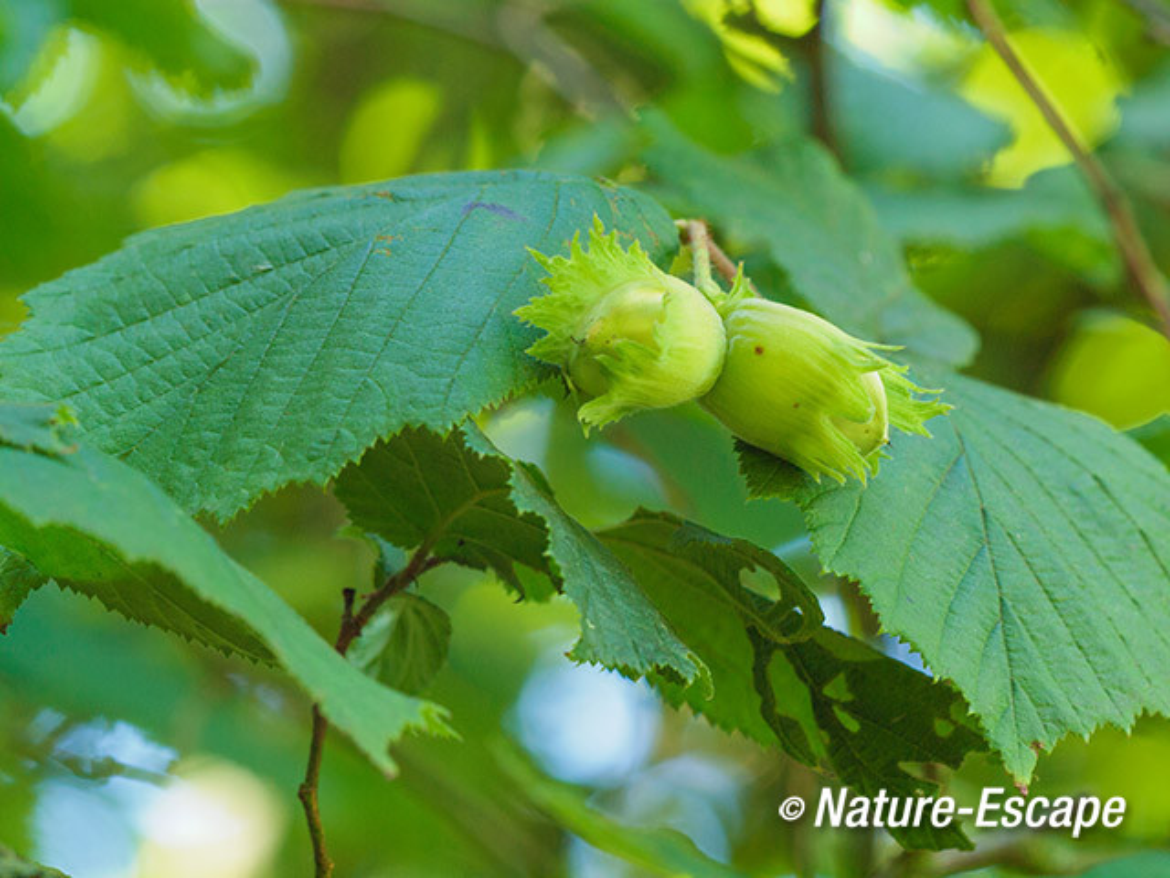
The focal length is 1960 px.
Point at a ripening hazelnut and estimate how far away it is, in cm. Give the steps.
Pixel: (624, 330)
Edge pixels: (532, 253), (710, 388)
Span in the image = sqrt((710 - 532)^2 + (388 - 253)^2) = 223 px
Real span ≈ 2.8 cm
Depth = focal length * real span / span in the image = 1960 * 2.8 / 223 = 24.6 cm
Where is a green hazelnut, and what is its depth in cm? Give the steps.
Pixel: (810, 390)
Edge pixels: (728, 350), (924, 432)
Span in the image = sqrt((924 - 728)^2 + (432 - 350)^2) = 212 px
Real span ≈ 2.7 cm
Depth = focal length * real span / span in the image = 1960 * 2.7 / 212 = 25.0 cm
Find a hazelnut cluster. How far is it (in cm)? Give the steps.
Pixel: (721, 357)
Edge pixels: (534, 299), (925, 430)
Span in the image = sqrt((925 - 534)^2 + (430 - 299)^2) = 412 px
Real span ≈ 5.3 cm
Depth = focal length * real span / span in the image = 1960 * 5.3 / 412 = 25.2 cm
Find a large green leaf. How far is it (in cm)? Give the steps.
Pixel: (794, 666)
Edge pixels: (615, 527), (966, 842)
Span in the image = sqrt((966 - 615)^2 + (842 - 527)^2) = 472 px
Real span ≈ 6.7 cm
Depth = focal length * real span / span in the image = 1960 * 6.7 / 472 = 27.8 cm
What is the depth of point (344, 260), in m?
0.276
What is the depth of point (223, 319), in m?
0.271
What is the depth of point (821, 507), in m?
0.258
